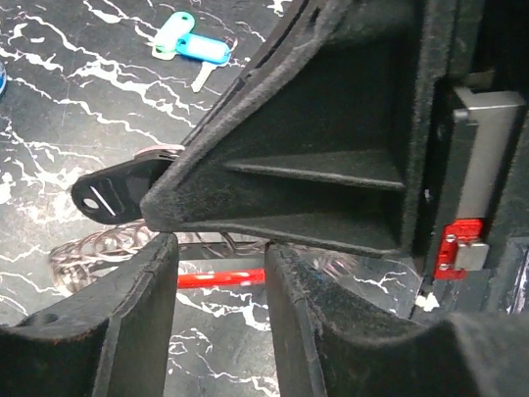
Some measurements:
Operator: After rotating the image 360 degrees, is the black key fob on the right or left of the blue-tagged key located at x=201, y=48?
[a] left
[b] right
Robot: [a]
Operator: If the blue-tagged key located at x=201, y=48 gets picked up only if it is not farther from the camera than the black key fob, does the blue-tagged key located at x=201, y=48 get picked up?
[a] yes
[b] no
Robot: [b]
Operator: If I want to set a napkin beside the black key fob on the side away from the blue-tagged key located at x=201, y=48, which side of the black key fob is that in the image, right or left?
[a] left
[b] right
Robot: [a]
